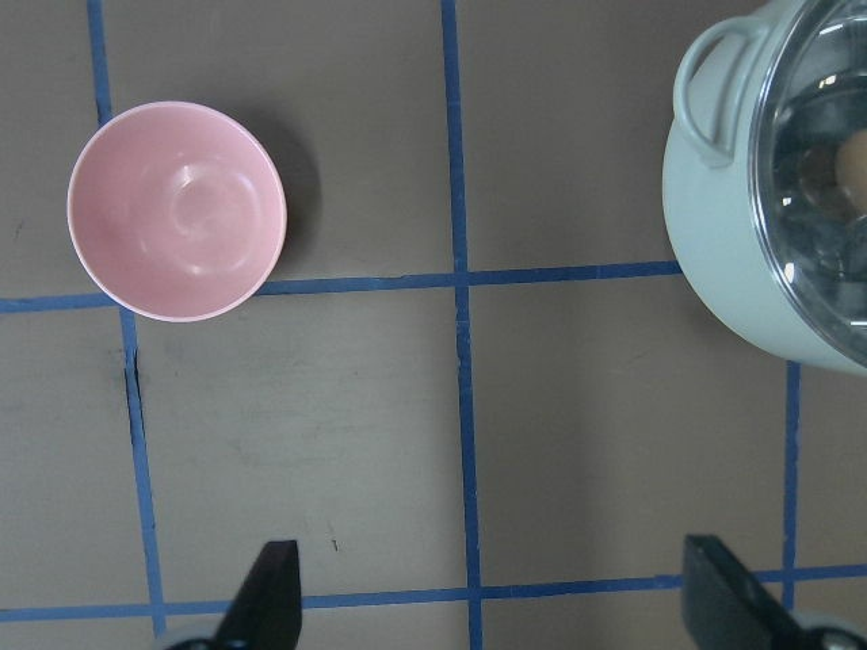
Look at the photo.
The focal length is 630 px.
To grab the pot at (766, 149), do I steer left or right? Right
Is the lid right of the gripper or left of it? Right
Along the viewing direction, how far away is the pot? Approximately 30.7 centimeters
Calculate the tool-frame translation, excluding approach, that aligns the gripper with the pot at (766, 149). 14.9 centimeters to the right and 12.9 centimeters up
